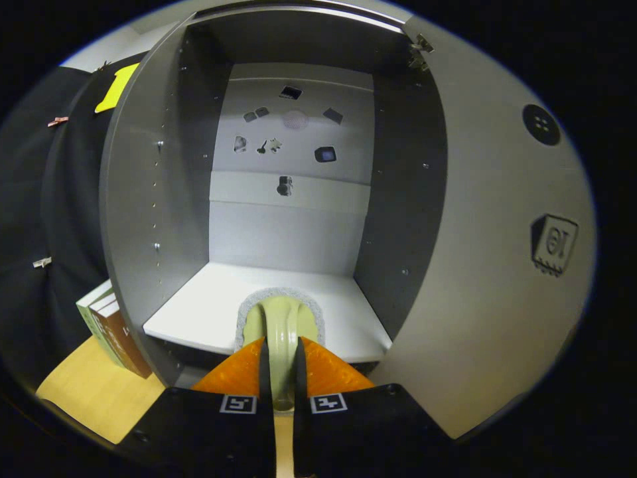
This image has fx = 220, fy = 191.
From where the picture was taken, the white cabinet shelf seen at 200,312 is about 27.6 cm away.
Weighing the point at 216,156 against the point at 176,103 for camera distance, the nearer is the point at 176,103.
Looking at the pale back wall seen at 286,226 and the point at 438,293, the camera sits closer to the point at 438,293.
